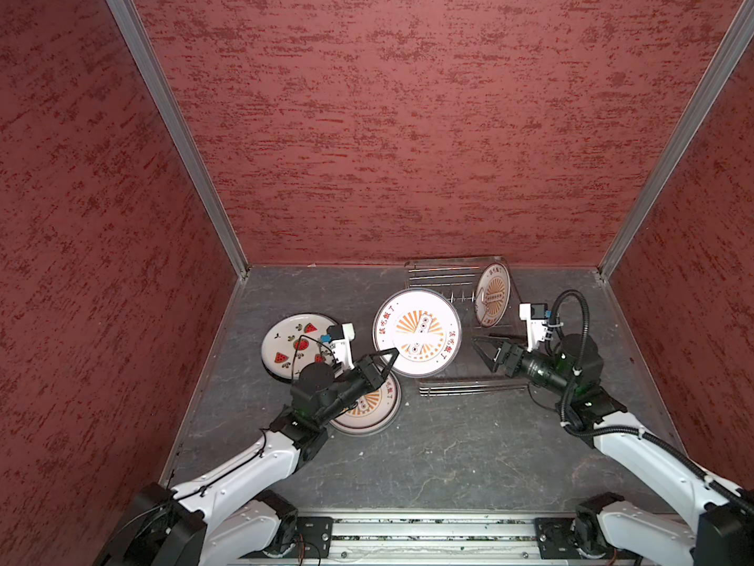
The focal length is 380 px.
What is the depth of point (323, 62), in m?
0.811
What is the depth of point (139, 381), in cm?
79.9
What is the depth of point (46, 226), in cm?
59.0
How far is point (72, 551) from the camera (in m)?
0.638
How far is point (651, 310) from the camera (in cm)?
106.8
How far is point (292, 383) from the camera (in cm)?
94.4
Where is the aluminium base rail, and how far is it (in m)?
(355, 539), 0.763 m
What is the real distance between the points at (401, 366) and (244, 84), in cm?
71.5
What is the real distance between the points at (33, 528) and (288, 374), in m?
0.491
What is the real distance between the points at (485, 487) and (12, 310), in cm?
87.1
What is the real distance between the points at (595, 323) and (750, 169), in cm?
50.1
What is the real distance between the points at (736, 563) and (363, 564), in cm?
58.4
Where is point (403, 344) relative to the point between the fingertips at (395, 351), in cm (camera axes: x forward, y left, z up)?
0.1, -1.6, 1.4
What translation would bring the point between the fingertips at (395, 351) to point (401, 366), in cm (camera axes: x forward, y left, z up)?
-1.1, -1.2, -3.1
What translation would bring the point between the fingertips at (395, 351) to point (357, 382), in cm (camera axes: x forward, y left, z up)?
-7.9, 6.7, -4.8
